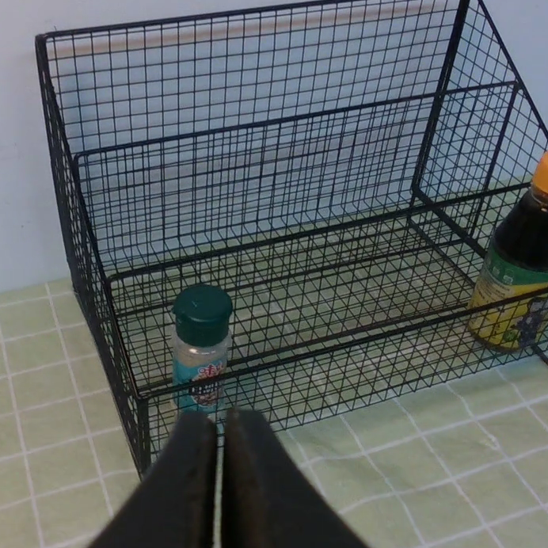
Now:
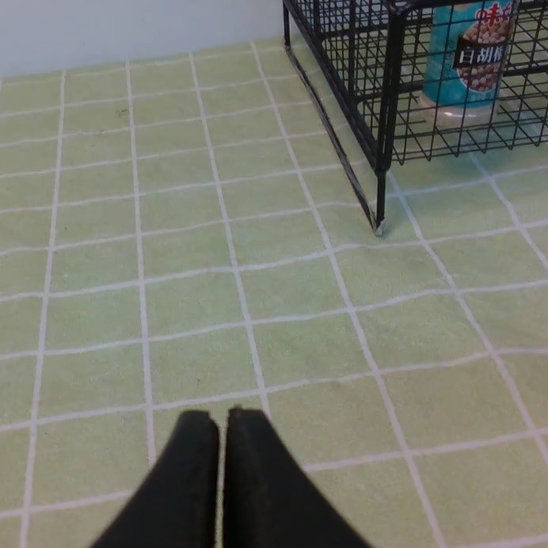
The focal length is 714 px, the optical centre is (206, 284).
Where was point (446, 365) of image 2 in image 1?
out of view
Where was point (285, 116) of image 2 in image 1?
[77, 371]
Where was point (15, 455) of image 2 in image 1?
out of view
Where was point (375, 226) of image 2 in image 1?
hidden
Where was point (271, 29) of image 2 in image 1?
[61, 272]
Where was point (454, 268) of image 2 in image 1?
hidden
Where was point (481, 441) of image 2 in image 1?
out of view
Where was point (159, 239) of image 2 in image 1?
out of view
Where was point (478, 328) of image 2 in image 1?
out of view
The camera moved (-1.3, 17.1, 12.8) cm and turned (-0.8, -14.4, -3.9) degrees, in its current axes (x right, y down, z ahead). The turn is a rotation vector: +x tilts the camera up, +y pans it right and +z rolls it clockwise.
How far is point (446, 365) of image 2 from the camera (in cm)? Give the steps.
Match in image 1: out of view, so can't triangulate
Estimated depth ≈ 29.9 cm
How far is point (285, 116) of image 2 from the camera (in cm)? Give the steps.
Match in image 1: (77, 371)
Lens distortion: small
Corrected for the turn = (77, 371) rotated by (0.8, 14.4, 3.9) degrees = (253, 357)
Parallax in y = 357 - 116 = 241 px
Pixels from centre = 357 - 284 = 73 px
Depth = (focal length · move down - pixels from centre · move ahead) / parallax = (714 · 17.1 - 73 · 12.8) / 241 = (12209.4 - 934.4) / 241 = 11275 / 241 = 46.8 cm
